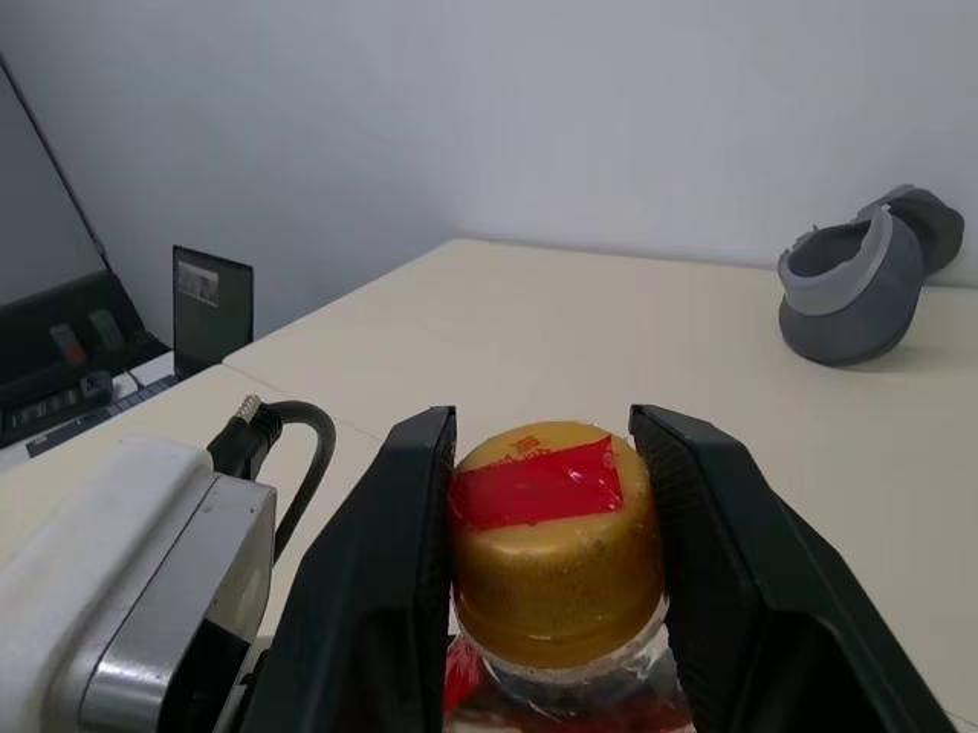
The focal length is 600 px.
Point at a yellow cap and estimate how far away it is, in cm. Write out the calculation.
Position in the image: (555, 594)
Edge pixels: (454, 551), (660, 538)
Span in the image = √((660 − 454)² + (551 − 538)²) = 206 px
Physical span ≈ 2.7 cm
Depth = focal length × physical span ÷ span in the image = 600 × 2.7 ÷ 206 = 7.9 cm
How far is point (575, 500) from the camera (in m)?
0.08
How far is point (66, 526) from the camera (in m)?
0.09
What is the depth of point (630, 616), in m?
0.07
